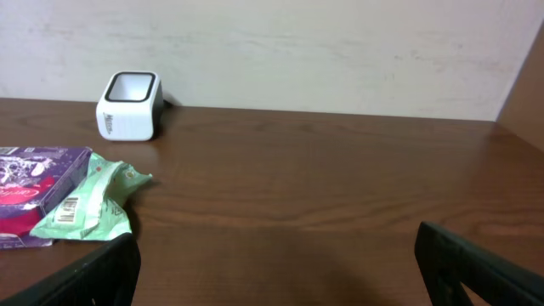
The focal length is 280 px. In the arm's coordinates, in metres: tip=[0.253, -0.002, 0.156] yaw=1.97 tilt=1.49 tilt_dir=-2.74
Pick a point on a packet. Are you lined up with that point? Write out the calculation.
Packet: pixel (87, 218)
Spot straight below the gripper: below the picture
Offset right in the picture ≈ -0.173 m
Offset up in the picture ≈ 0.135 m
Picture right, in the arm's axes = (cos(yaw), sin(yaw)) = (cos(1.97), sin(1.97)) = (-0.389, 0.921)
Picture up, in the arm's axes = (-sin(yaw), cos(yaw)) = (-0.921, -0.389)
Move = offset right · picture right + offset up · picture up = -0.173 · (-0.389, 0.921) + 0.135 · (-0.921, -0.389) = (-0.057, -0.212) m
New position = tip + move = (0.253, -0.002) + (-0.057, -0.212) = (0.196, -0.214) m
Length of the move = √((-0.057)² + (-0.212)²) = 0.220 m
Lined up (within 0.02 m)? 0.220 ≥ 0.02, so no
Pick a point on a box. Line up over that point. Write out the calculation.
Box: pixel (42, 171)
Spot straight below the gripper: below the picture
Offset right in the picture ≈ -0.239 m
Offset up in the picture ≈ 0.177 m
Picture right, in the arm's axes = (cos(yaw), sin(yaw)) = (cos(1.97), sin(1.97)) = (-0.389, 0.921)
Picture up, in the arm's axes = (-sin(yaw), cos(yaw)) = (-0.921, -0.389)
Move = offset right · picture right + offset up · picture up = -0.239 · (-0.389, 0.921) + 0.177 · (-0.921, -0.389) = (-0.070, -0.289) m
New position = tip + move = (0.253, -0.002) + (-0.070, -0.289) = (0.183, -0.291) m
Length of the move = √((-0.070)² + (-0.289)²) = 0.297 m
Lined up before the move (within 0.02 m)? 0.297 ≥ 0.02, so no
